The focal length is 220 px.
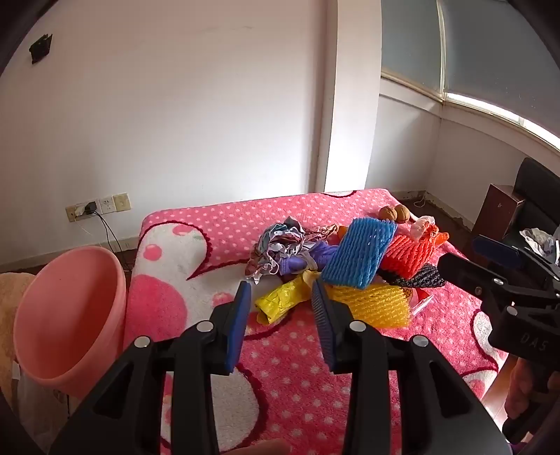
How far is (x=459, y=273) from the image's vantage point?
9.9 cm

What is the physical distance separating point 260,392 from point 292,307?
0.324 feet

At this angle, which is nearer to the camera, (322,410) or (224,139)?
(322,410)

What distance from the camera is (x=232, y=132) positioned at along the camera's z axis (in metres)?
0.875

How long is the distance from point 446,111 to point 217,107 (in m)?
1.754

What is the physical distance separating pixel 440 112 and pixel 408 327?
1.913 m

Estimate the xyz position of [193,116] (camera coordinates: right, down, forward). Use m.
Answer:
(-0.371, -0.487, 0.772)

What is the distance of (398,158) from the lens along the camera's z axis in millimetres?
1380

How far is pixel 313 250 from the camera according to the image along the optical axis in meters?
0.255

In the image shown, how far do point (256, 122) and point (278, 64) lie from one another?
30.0 centimetres

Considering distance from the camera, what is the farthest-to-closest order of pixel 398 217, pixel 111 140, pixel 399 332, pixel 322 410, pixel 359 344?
pixel 111 140 > pixel 398 217 > pixel 399 332 > pixel 322 410 > pixel 359 344

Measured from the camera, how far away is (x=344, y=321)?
0.273 ft

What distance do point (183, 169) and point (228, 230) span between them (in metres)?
0.722

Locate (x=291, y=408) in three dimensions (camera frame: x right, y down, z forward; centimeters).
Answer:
(0.9, 14.2, 12.9)

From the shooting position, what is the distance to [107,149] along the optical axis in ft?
2.234

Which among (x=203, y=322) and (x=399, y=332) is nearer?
(x=203, y=322)

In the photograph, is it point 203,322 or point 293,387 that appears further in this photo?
point 293,387

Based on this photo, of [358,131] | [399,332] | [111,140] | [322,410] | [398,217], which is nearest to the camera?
[322,410]

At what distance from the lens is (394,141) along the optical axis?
50.70 inches

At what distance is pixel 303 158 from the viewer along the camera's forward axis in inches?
41.68

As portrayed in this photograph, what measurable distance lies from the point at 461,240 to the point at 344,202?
58.32 inches

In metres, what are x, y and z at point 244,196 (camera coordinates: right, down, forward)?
(-0.184, -0.176, 1.072)

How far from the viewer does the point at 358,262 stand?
0.198 meters
